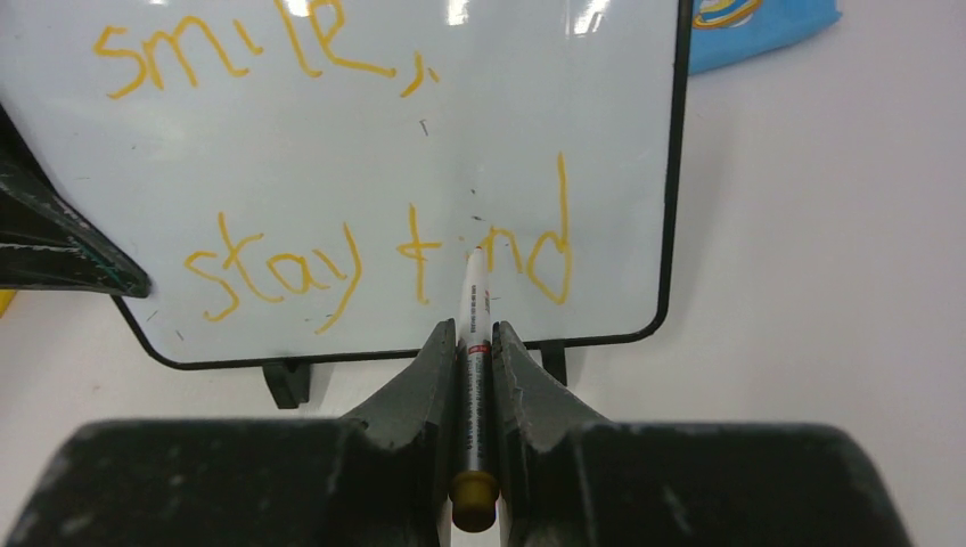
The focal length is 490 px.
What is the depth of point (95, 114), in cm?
22.0
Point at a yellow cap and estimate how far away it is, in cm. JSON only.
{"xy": [474, 490], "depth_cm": 8.5}
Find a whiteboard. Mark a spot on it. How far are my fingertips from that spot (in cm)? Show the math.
Where the fingertips would meet: at (475, 330), depth ≈ 15.0 cm
Whiteboard: at (296, 145), depth ≈ 22.7 cm
Ahead = object depth − fingertip depth = 22.7 − 15.0 = 7.7 cm
Right of the fingertips ≈ -8.4 cm
Down from the fingertips ≈ -7.7 cm
Straight-line distance = √(ahead² + right² + down²) = √(7.7² + (-8.4)² + (-7.7)²) = 13.8 cm
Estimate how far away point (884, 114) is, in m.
0.349
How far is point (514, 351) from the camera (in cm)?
11.5
